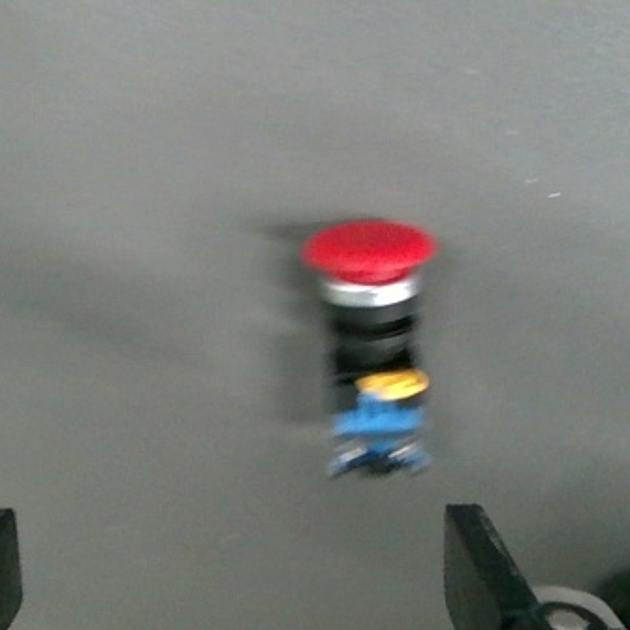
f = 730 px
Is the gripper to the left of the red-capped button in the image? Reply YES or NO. YES
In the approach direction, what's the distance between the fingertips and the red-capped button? About 0.062 meters, forward only.
